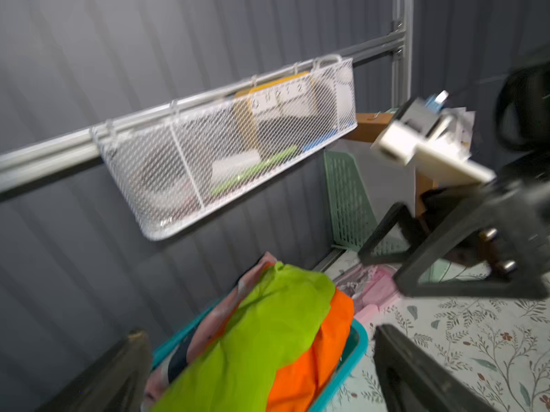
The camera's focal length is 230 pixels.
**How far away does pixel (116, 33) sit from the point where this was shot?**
10.8 in from the camera.

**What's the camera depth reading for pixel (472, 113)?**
It's about 21.8 in away.

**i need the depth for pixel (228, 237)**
18.0 in or so.

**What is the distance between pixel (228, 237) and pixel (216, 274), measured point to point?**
It comes to 3.0 in.

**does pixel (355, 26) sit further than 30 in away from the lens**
no

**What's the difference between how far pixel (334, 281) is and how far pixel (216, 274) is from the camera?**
Pixel (334, 281) sits 4.2 in further back.

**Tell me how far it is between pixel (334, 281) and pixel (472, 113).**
My estimate is 18.7 in.

